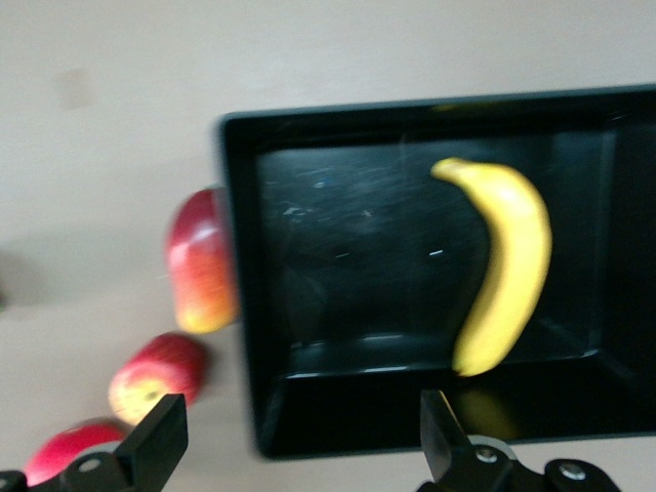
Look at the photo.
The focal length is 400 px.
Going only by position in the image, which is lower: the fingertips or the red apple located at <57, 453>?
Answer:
the red apple located at <57, 453>
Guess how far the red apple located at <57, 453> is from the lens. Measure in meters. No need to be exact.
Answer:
0.33 metres
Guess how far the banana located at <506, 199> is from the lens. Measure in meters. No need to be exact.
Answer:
0.31 metres
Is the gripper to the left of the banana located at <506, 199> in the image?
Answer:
yes
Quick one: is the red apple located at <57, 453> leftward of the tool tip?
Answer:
yes
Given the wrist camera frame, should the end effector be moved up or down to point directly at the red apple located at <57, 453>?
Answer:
down
